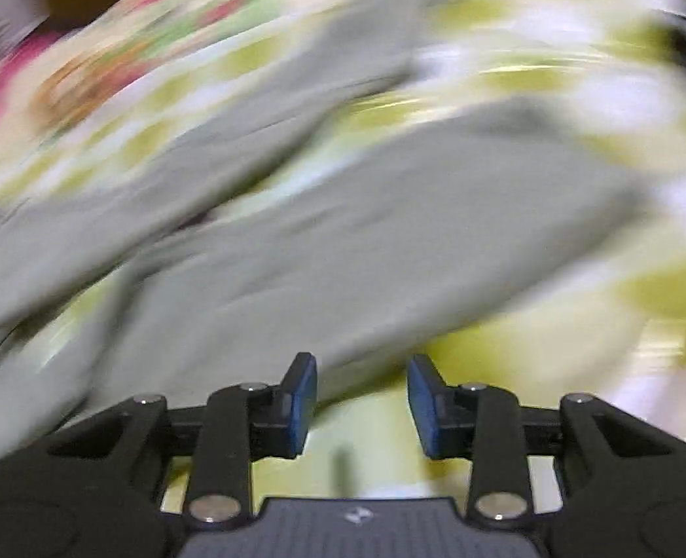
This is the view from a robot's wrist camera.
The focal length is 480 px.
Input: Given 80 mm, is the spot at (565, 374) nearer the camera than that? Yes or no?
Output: No.
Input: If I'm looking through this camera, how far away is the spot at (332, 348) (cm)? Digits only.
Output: 23
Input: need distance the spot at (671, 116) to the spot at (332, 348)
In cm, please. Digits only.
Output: 25
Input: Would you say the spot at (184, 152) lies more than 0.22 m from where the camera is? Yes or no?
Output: Yes.
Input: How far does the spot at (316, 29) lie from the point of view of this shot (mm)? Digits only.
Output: 467
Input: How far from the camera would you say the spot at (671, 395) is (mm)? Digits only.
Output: 152
